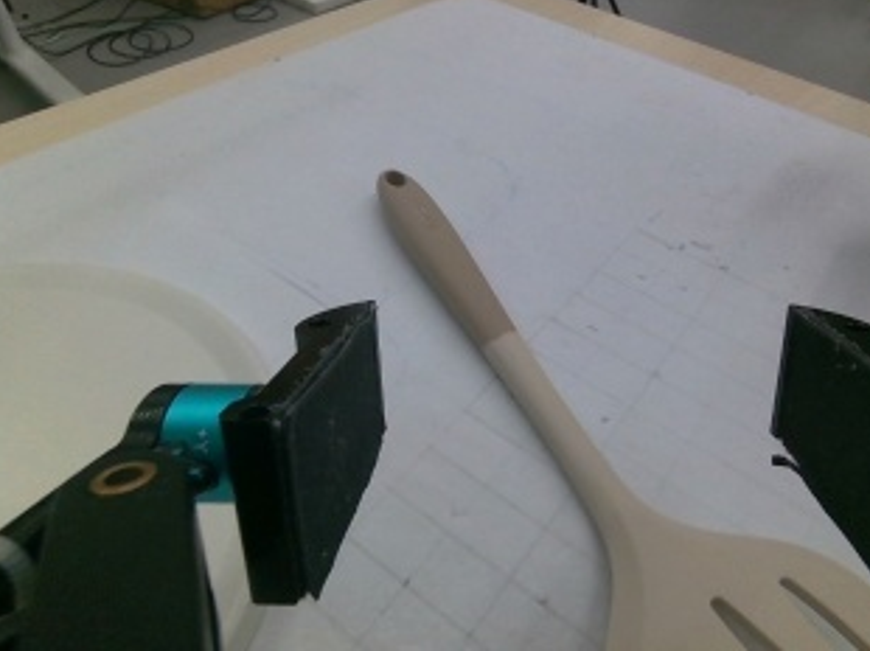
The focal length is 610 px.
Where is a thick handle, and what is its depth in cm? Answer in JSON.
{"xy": [425, 237], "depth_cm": 26.1}
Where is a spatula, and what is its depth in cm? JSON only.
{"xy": [711, 590], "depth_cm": 18.5}
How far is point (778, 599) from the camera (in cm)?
18.5
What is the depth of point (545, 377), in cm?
22.8
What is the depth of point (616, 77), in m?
0.42
